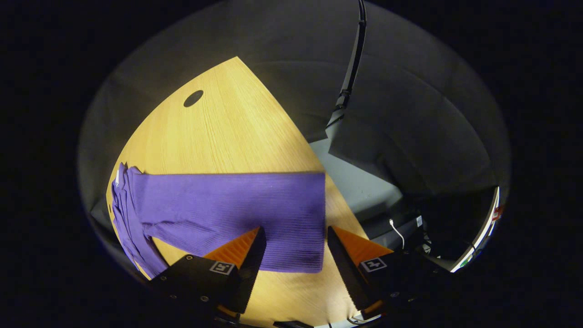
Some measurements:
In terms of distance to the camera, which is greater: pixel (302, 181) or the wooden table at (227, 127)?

The wooden table at (227, 127)

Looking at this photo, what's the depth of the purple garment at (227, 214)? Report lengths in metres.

0.139 meters

